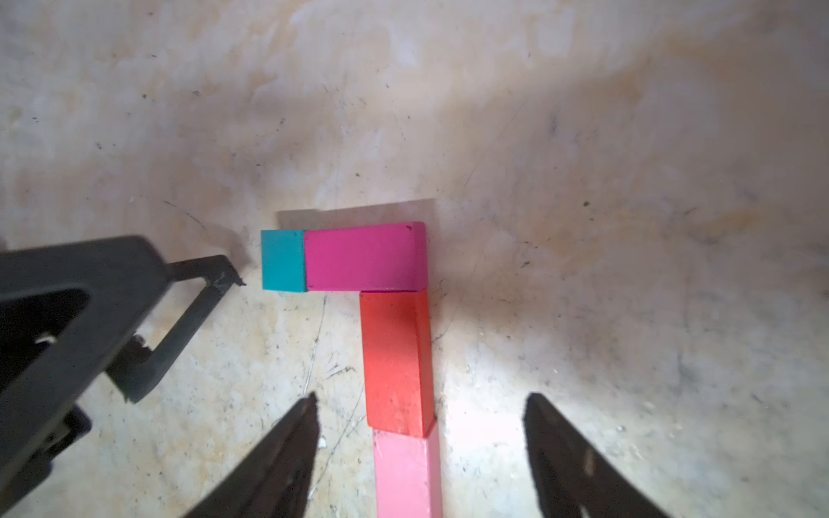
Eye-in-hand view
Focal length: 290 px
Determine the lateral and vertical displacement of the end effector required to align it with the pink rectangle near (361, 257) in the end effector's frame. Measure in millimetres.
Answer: left: 26 and up: 27
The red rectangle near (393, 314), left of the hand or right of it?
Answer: left
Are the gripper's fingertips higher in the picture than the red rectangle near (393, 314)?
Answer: Nope.
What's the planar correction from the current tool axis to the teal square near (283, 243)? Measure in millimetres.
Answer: left: 69 and up: 26
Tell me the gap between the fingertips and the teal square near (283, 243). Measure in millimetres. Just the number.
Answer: 105
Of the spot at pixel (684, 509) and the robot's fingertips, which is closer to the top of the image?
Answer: The robot's fingertips.
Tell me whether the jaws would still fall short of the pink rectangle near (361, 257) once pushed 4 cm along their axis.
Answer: Yep.
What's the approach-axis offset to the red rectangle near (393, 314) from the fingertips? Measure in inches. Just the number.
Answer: 1.7
